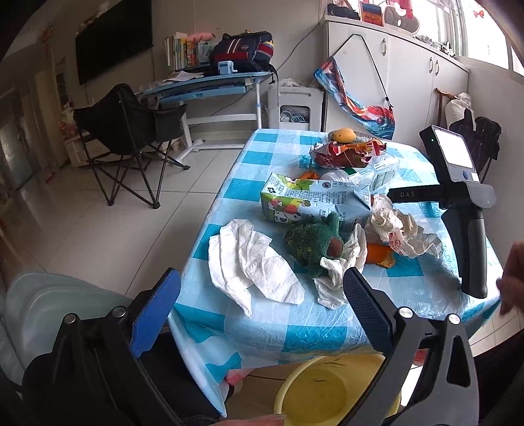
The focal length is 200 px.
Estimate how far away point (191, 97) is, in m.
0.963
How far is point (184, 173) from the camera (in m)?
1.209
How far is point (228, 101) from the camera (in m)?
1.318
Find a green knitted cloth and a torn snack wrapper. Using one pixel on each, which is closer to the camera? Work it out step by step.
Green knitted cloth: pixel (317, 240), depth ≈ 17.7 cm
Torn snack wrapper: pixel (395, 228), depth ≈ 15.6 cm
Depths: 15.6 < 17.7
Closer to the camera: torn snack wrapper
